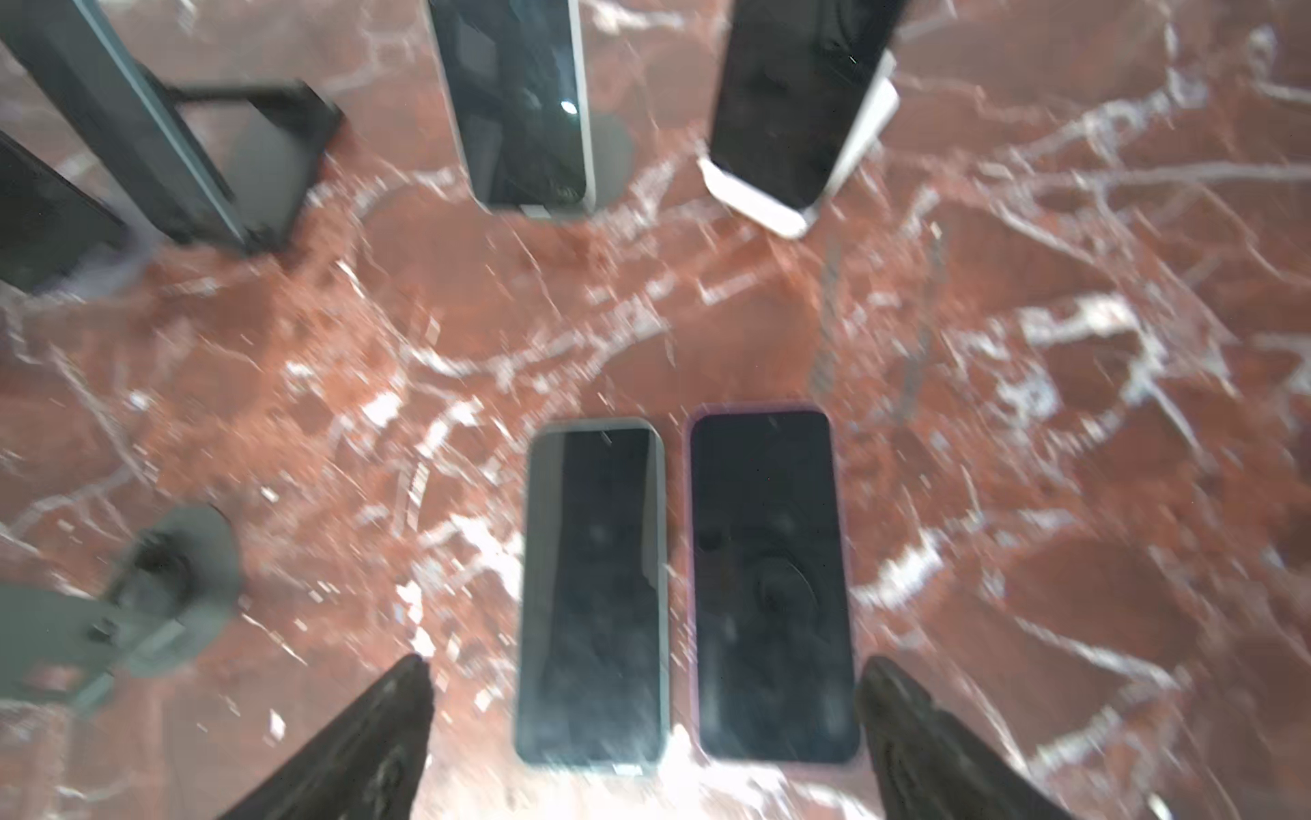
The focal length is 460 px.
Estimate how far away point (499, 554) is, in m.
0.240
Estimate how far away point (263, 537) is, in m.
0.261
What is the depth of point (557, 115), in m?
0.225
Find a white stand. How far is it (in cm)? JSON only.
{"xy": [744, 197], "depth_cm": 26.2}
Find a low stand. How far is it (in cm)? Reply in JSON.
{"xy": [93, 644], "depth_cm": 19.9}
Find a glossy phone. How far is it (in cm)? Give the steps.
Pixel: (594, 630)
Edges: (522, 593), (666, 593)
Span in the image = 666 - 522 = 144 px
True span ≈ 7.1 cm
Distance = focal length · true span / span in the image = 460 · 7.1 / 144 = 22.7 cm
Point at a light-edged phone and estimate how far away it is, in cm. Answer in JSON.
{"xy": [507, 44], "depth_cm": 21.1}
